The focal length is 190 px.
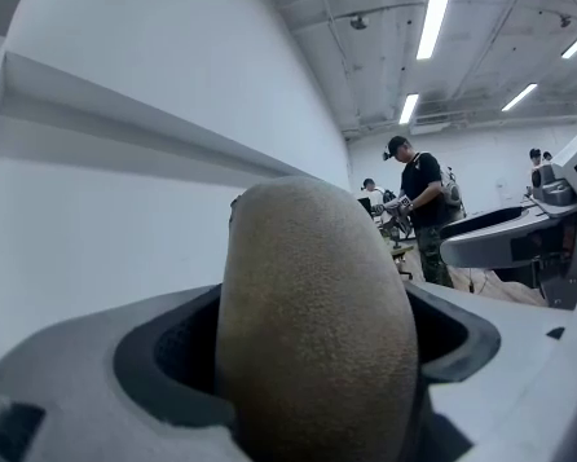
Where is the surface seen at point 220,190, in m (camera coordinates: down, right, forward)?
(-0.174, -0.311, 0.865)

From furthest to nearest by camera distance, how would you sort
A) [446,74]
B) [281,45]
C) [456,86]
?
[456,86] > [446,74] > [281,45]

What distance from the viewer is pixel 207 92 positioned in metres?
0.557

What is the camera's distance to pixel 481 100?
251.9 centimetres

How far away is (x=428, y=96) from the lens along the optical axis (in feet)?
9.347

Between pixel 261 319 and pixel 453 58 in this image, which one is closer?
pixel 261 319

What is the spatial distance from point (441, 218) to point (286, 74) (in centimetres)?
177.5

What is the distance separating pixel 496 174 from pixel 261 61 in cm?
562.3

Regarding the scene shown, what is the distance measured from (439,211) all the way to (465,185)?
3652 millimetres

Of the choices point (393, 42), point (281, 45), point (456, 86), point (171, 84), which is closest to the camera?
point (171, 84)

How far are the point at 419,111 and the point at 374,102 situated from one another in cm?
124.9

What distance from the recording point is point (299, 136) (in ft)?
4.648

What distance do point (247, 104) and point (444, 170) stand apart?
1.709 metres

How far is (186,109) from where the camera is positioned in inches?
19.30

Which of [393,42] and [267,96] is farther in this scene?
[393,42]

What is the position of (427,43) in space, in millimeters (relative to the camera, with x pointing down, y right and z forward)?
(-1952, 1468, 1150)

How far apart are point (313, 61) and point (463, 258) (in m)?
2.930

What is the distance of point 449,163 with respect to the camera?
354.2 centimetres

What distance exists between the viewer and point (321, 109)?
7.739ft

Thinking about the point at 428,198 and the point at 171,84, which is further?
the point at 428,198

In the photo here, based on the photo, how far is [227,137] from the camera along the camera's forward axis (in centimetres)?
67.2

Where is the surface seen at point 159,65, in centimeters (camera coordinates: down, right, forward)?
(-43.1, -38.2, 37.7)

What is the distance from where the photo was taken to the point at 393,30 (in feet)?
4.703
